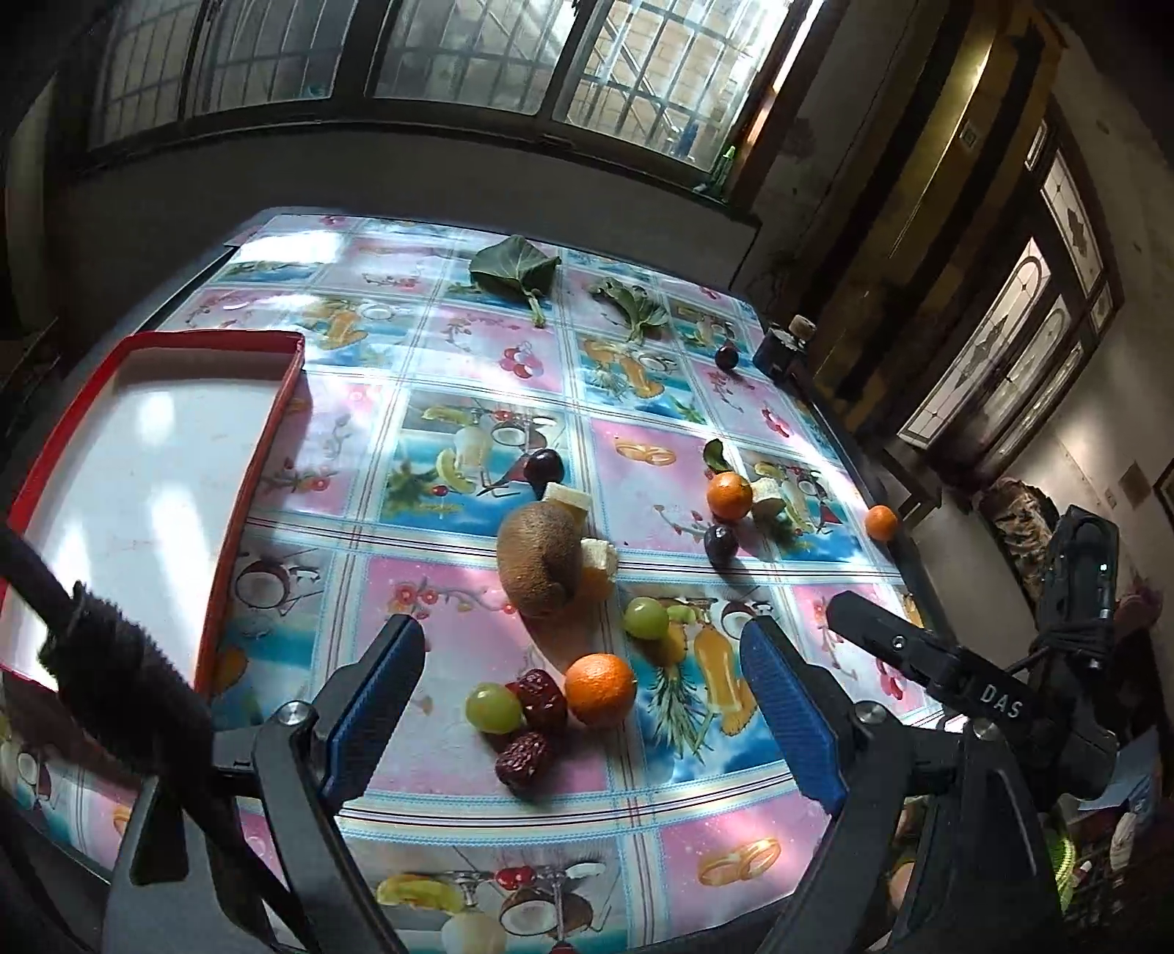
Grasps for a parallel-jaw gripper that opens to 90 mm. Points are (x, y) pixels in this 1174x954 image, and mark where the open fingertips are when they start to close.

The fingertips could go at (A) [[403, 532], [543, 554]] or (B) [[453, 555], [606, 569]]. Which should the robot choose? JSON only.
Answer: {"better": "B", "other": "finger_hits_object"}

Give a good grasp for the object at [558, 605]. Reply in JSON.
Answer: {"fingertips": [[475, 569], [587, 574]]}

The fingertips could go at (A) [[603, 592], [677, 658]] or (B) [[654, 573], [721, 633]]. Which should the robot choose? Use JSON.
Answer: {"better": "A", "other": "misses"}

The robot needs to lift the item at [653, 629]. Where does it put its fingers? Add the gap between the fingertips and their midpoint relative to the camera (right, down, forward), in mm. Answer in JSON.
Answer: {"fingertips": [[640, 595], [642, 658]], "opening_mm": 41, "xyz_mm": [34, 75, 252]}

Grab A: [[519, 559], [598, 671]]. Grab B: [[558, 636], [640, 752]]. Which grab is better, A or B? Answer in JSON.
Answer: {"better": "B", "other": "finger_hits_object"}

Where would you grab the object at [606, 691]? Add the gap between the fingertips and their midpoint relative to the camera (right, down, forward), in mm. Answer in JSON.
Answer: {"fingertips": [[453, 707], [633, 715]], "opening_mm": 90, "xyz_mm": [-17, 105, 199]}

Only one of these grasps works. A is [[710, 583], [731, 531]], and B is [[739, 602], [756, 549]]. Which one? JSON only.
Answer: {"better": "A", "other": "misses"}

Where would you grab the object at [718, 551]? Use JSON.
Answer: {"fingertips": [[690, 527], [739, 572]]}

